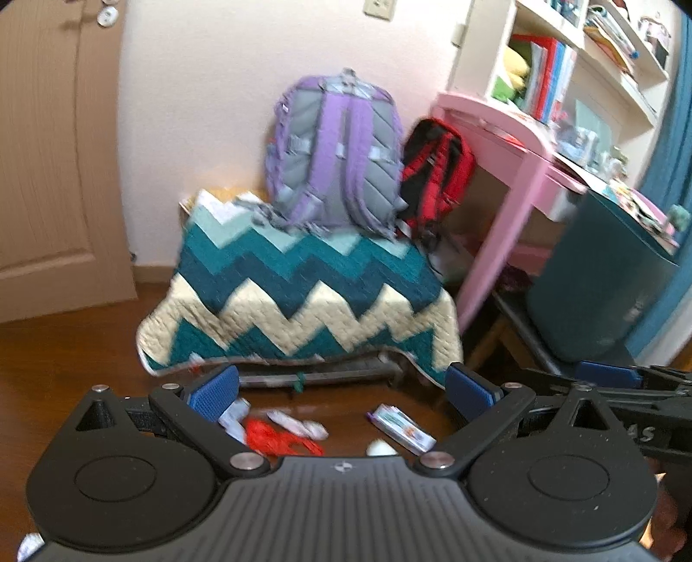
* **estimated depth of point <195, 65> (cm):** 68.5
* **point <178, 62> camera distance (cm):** 66.3
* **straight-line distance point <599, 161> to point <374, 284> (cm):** 68.5
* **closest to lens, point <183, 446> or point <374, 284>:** point <183, 446>
